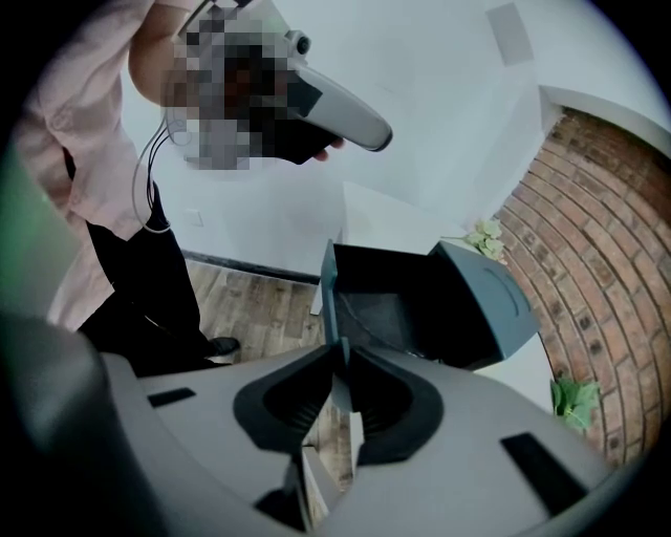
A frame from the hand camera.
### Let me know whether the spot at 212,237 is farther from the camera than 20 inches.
yes

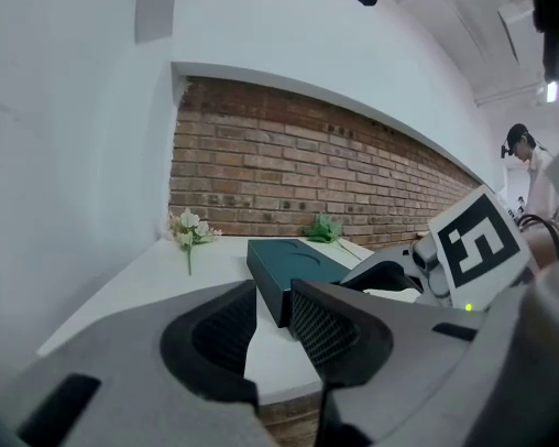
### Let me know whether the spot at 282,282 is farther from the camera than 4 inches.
yes

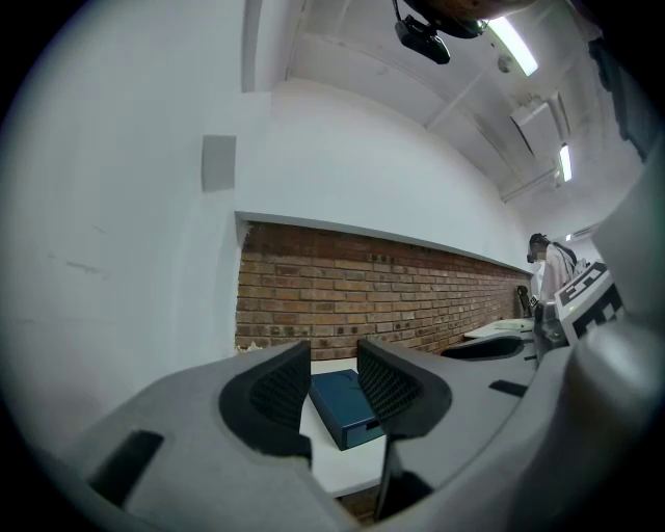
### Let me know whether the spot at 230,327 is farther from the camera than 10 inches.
yes

